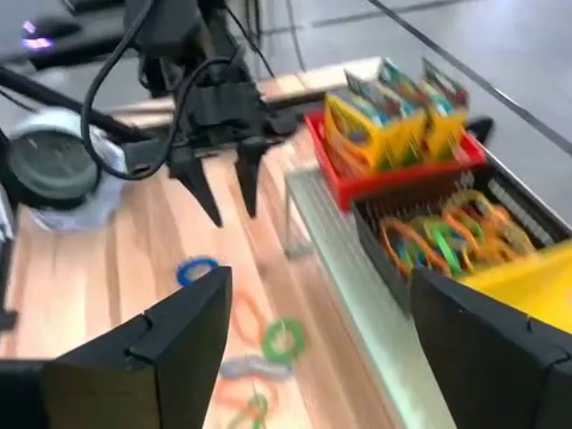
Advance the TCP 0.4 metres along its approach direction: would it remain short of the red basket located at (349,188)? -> no
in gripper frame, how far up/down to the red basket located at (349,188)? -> 1.8 inches down
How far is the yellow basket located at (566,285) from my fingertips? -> ~11.9 inches
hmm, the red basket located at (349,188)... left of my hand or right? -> right
